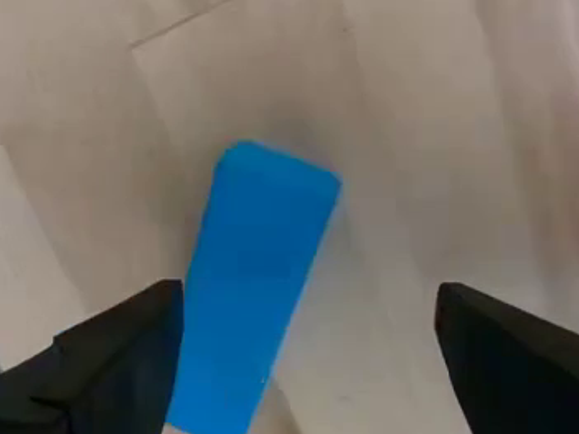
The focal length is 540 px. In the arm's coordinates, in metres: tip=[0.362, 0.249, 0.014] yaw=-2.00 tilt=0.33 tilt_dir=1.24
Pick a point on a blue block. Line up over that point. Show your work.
Blue block: pixel (251, 292)
Where the gripper would land: (329, 272)
Offset right in the image ≈ -0.014 m
Offset up in the image ≈ -0.001 m
Image right, in the arm's axes = (cos(yaw), sin(yaw)) = (cos(-2.00), sin(-2.00)) = (-0.416, -0.909)
Image up, in the arm's axes = (-sin(yaw), cos(yaw)) = (0.909, -0.416)
Move = offset right × image right + offset up × image up = -0.014 × (-0.416, -0.909) + (-0.001) × (0.909, -0.416) = (0.005, 0.013) m
Target = tip + move = (0.362, 0.249) + (0.005, 0.013) = (0.367, 0.262) m
Length of the move = √(0.005² + 0.013²) = 0.014 m
Already lined up (within 0.02 m)? 0.014 < 0.02, so yes
